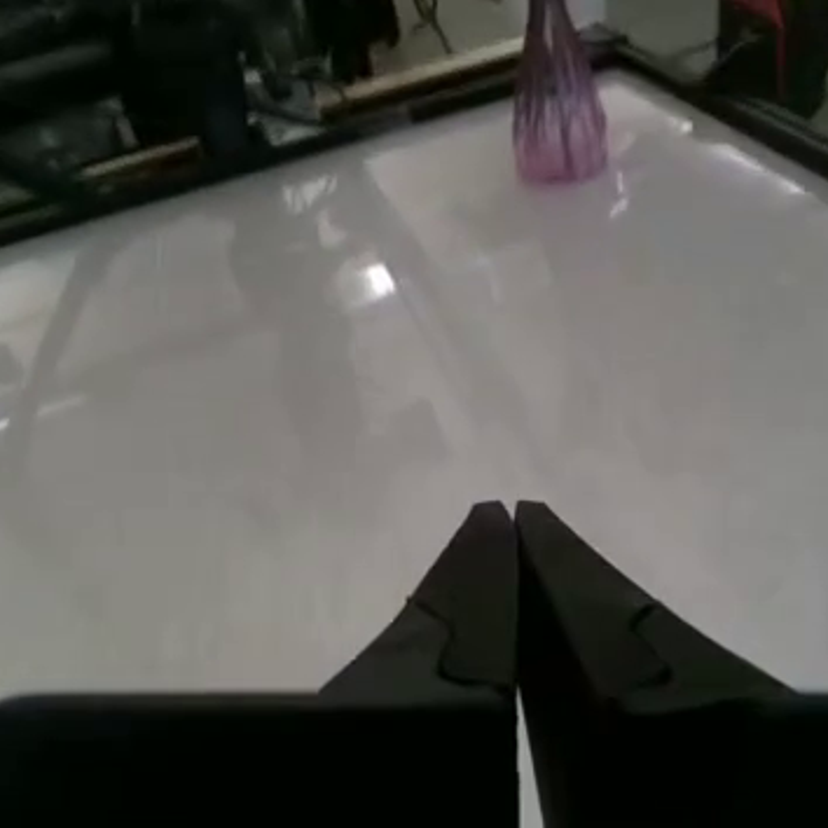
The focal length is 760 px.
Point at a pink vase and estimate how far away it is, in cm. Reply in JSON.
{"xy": [557, 104], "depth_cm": 52.5}
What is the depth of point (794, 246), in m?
0.43
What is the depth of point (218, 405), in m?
0.42
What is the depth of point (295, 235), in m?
0.57
